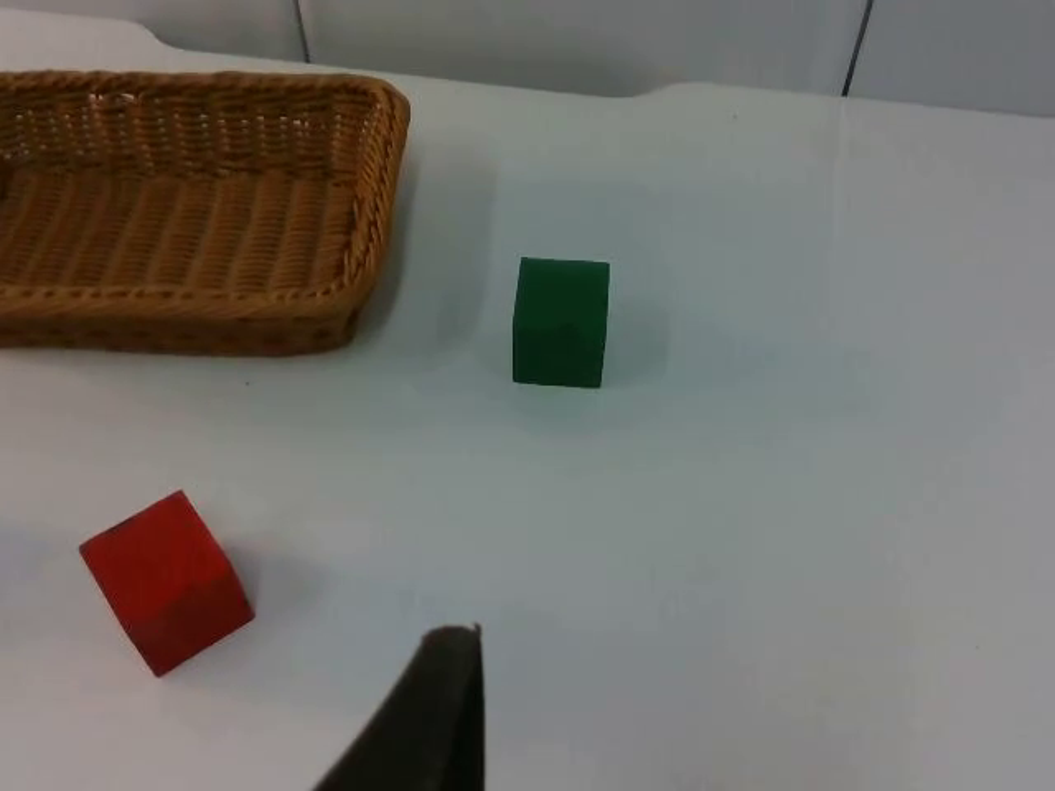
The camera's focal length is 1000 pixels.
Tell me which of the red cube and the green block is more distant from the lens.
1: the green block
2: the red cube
1
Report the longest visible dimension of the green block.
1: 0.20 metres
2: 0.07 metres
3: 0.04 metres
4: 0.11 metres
2
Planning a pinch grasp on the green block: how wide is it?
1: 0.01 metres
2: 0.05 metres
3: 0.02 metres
2
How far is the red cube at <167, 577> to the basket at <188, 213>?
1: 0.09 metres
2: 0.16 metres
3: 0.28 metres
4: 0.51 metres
3
